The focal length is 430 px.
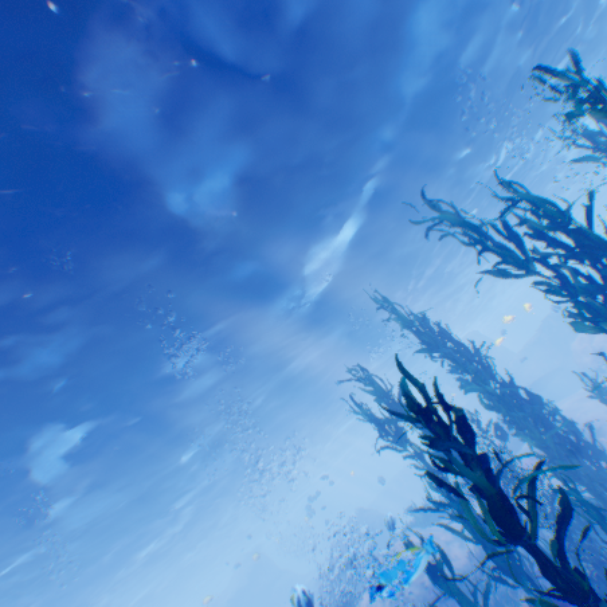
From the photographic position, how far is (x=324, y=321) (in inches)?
790

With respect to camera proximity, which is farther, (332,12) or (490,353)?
(490,353)

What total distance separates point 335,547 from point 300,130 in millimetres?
29143

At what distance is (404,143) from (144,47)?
8919 millimetres

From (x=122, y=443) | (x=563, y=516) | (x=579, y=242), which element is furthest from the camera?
(x=122, y=443)

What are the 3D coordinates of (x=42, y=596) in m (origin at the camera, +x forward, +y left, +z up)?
(21.09, 12.61, -14.32)

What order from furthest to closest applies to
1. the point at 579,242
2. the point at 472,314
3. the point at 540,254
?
the point at 472,314, the point at 540,254, the point at 579,242

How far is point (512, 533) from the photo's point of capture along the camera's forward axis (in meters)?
3.51

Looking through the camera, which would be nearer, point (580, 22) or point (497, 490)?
point (497, 490)

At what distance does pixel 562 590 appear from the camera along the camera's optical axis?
11.1 ft

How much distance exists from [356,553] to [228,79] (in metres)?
13.1

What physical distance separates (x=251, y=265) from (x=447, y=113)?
8.30m

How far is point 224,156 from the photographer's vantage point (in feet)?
32.1

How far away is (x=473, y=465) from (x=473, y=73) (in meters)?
13.8

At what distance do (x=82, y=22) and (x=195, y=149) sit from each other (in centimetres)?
287

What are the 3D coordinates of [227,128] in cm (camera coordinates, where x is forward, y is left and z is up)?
(934, 152, 359)

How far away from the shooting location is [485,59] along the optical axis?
1368cm

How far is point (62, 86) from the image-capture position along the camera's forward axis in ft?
22.9

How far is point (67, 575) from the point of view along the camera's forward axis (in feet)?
69.9

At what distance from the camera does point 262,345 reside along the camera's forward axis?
17587 millimetres

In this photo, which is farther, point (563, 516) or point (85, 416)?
point (85, 416)

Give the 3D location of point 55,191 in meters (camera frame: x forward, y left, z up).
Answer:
(7.99, 4.25, 1.90)

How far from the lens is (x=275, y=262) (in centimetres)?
1398
